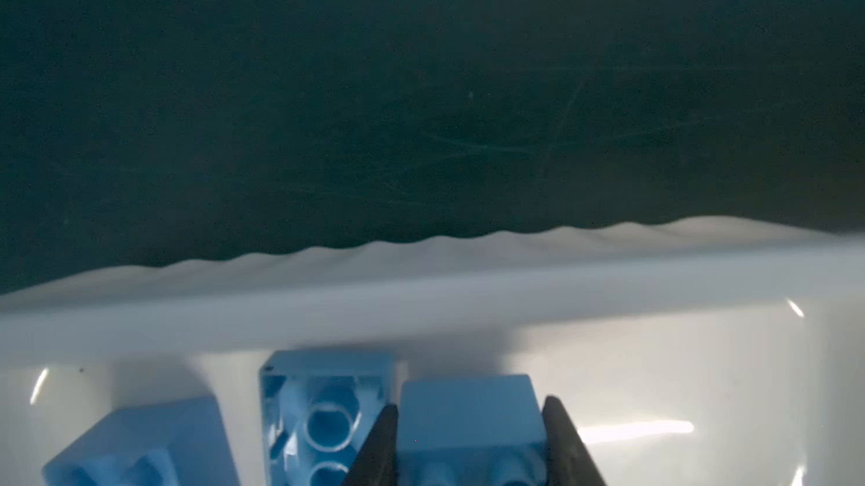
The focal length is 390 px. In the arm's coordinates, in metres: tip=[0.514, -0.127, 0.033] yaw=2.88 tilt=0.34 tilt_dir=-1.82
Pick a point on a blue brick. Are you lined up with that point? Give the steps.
Blue brick: at (469, 413)
Going straight down, the gripper lands at: (462, 418)
Error right in the image ~ 0.001 m
Error up in the image ~ 0.009 m
Image right, in the arm's axes = (cos(yaw), sin(yaw)) = (cos(2.88), sin(2.88)) = (-0.966, 0.259)
Image up, in the arm's axes = (-sin(yaw), cos(yaw)) = (-0.259, -0.966)
Move = error right * image right + error up * image up = 0.001 * (-0.966, 0.259) + 0.009 * (-0.259, -0.966) = (-0.003, -0.008) m
New position = tip + move = (0.514, -0.127) + (-0.003, -0.008) = (0.511, -0.135) m
Distance to move = sqrt((-0.003)**2 + (-0.008)**2) = 0.009 m
Lined up (within 0.02 m)? 0.009 < 0.02, so yes
